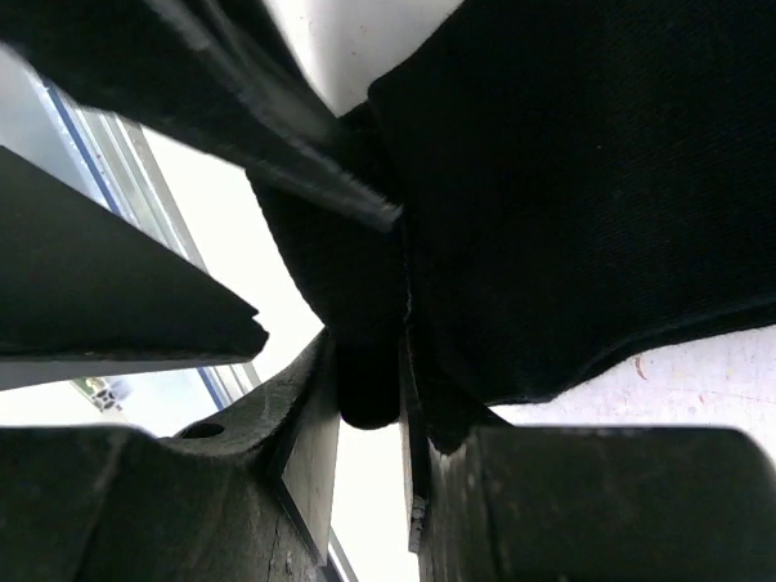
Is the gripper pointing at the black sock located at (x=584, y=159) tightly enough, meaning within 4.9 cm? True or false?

False

